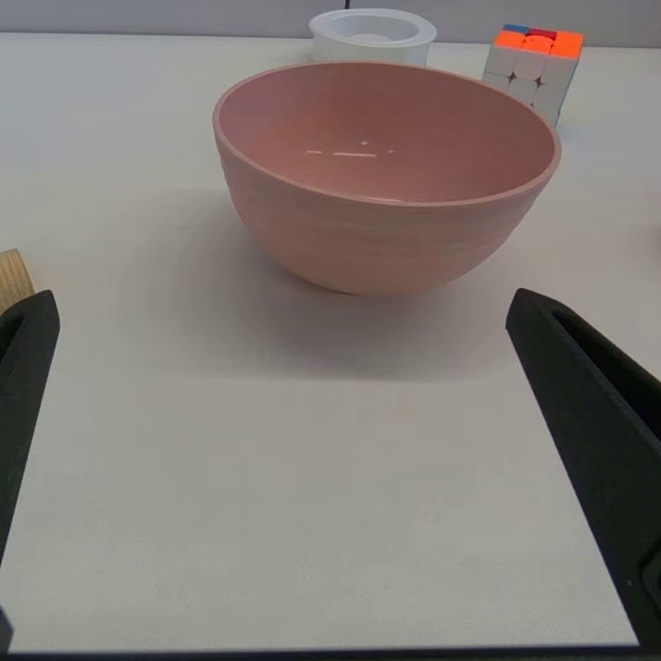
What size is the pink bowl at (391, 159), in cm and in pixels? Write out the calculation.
Real size ~ 12.4 cm
Edge pixels: (226, 178), (549, 178)
Size in the image = 549 - 226 = 323 px
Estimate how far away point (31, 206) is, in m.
0.342
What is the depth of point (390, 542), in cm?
19.2
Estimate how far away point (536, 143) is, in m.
0.260
